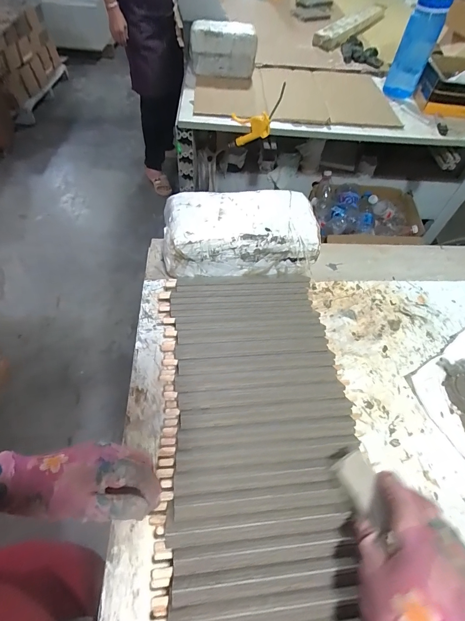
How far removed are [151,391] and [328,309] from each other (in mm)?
305

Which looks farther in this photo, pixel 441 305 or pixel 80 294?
pixel 80 294

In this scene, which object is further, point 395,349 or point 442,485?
point 395,349

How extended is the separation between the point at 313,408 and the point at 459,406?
0.227 metres

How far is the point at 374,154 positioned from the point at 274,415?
1.303 meters

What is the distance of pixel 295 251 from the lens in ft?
1.673

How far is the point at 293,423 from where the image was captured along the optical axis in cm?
37.3

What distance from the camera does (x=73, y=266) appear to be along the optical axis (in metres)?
1.961

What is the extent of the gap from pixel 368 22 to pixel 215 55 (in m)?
0.784

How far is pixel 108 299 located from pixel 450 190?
170.2 centimetres

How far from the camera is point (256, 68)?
3.330 ft

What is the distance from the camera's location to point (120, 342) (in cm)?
151.7

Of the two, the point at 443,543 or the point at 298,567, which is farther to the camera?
the point at 298,567

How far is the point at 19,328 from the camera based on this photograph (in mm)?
1570

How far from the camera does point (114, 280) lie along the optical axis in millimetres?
1815

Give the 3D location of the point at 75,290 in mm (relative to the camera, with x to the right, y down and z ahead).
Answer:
(-857, -109, 1768)

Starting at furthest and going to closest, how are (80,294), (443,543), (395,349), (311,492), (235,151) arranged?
(80,294), (235,151), (395,349), (311,492), (443,543)

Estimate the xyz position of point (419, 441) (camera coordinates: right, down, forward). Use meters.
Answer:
(0.244, 0.170, 0.422)

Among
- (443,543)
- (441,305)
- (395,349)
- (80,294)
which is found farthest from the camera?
(80,294)

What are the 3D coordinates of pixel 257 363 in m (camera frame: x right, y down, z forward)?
(0.033, 0.068, 0.415)

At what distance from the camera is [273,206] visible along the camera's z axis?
50.6 cm

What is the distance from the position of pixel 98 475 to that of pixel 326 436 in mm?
240

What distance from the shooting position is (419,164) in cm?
133.5
